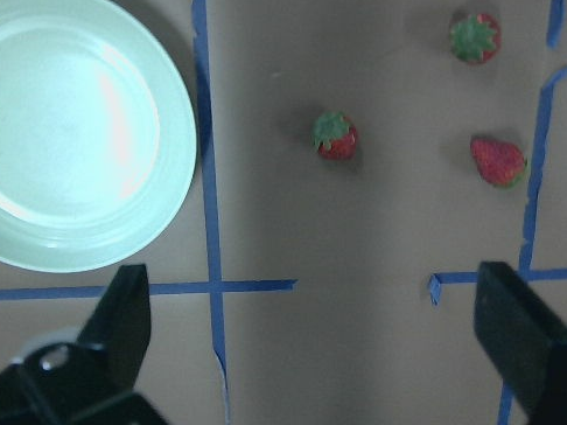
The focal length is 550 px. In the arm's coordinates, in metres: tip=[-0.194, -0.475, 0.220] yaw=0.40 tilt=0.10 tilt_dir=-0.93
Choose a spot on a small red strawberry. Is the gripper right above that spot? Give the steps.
Small red strawberry: pixel (336, 138)
Spot straight below the gripper: (288, 100)
Error right in the picture ≈ 0.032 m
Error up in the picture ≈ -0.022 m
Picture right, in the arm's axes = (cos(yaw), sin(yaw)) = (cos(0.40), sin(0.40)) = (0.921, 0.389)
Picture up, in the arm's axes = (-sin(yaw), cos(yaw)) = (-0.389, 0.921)
Move = error right × picture right + error up × picture up = 0.032 × (0.921, 0.389) + (-0.022) × (-0.389, 0.921) = (0.038, -0.008) m
New position = tip + move = (-0.194, -0.475) + (0.038, -0.008) = (-0.156, -0.483) m
Distance to move = √(0.038² + (-0.008)²) = 0.039 m
Lined up (within 0.02 m)? 0.039 ≥ 0.02, so no
